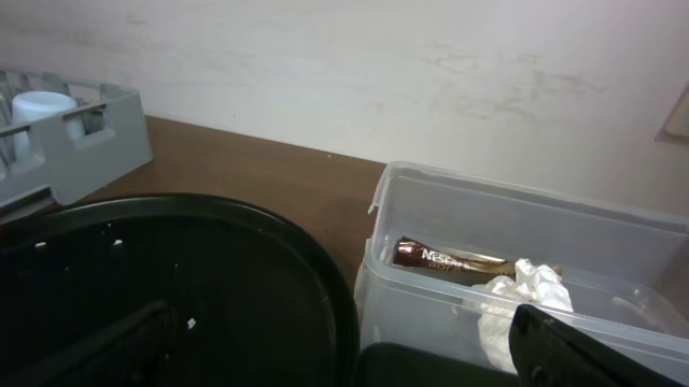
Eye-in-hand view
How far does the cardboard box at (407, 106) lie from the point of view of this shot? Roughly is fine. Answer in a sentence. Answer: There isn't a cardboard box in this view.
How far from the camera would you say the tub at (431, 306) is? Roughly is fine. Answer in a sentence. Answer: That's 9 inches.
